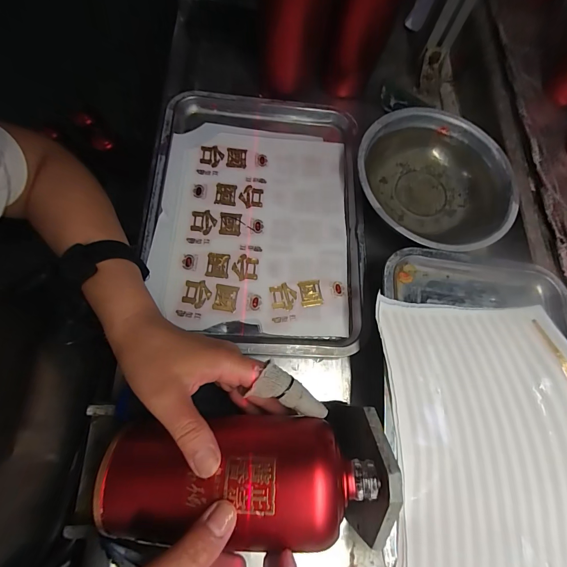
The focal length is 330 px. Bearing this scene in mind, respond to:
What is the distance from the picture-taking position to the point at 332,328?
1.223 feet

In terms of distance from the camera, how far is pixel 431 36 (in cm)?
53.5

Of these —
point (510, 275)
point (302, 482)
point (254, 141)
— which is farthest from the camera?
point (254, 141)

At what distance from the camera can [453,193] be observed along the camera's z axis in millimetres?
449

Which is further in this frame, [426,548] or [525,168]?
[525,168]

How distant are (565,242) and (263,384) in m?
0.437

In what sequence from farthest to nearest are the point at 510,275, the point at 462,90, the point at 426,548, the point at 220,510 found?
the point at 462,90
the point at 510,275
the point at 426,548
the point at 220,510

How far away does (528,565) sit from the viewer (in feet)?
0.881

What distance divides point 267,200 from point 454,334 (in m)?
0.270

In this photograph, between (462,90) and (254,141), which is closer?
(254,141)

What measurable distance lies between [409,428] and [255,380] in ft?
0.529

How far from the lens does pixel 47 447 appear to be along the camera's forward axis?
0.277m

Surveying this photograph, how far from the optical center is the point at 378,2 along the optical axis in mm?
404

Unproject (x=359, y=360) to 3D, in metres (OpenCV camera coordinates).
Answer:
(0.082, 0.083, 0.353)

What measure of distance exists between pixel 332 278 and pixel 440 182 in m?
0.215

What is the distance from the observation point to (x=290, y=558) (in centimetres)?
19.8

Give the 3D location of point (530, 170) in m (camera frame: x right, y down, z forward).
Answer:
(0.356, -0.162, 0.470)

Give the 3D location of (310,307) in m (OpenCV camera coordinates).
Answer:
(0.031, 0.028, 0.380)

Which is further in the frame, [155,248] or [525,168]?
[525,168]

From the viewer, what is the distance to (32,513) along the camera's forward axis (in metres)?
0.257

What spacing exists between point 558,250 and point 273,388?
0.413m

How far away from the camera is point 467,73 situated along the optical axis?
59.4 centimetres

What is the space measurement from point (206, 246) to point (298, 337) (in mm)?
154
